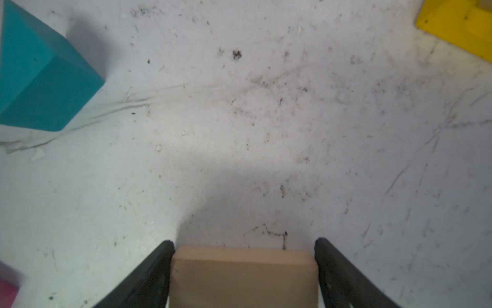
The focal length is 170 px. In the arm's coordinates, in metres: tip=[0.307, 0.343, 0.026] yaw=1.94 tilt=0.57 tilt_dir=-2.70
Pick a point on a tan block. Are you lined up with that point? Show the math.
Tan block: at (217, 277)
Where the gripper would land: (241, 248)
Offset right in the image ~ -0.011 m
Offset up in the image ~ -0.009 m
Image right, in the arm's axes = (cos(yaw), sin(yaw)) = (cos(1.94), sin(1.94)) = (-0.361, 0.933)
Image up, in the arm's axes = (-sin(yaw), cos(yaw)) = (-0.933, -0.361)
Move = offset right * image right + offset up * image up = -0.011 * (-0.361, 0.933) + (-0.009) * (-0.933, -0.361) = (0.012, -0.007) m
New position = tip + move = (0.307, 0.343) + (0.012, -0.007) = (0.319, 0.336) m
Length of the move = sqrt(0.012**2 + (-0.007)**2) = 0.014 m
Lined up (within 0.02 m)? 0.014 < 0.02, so yes
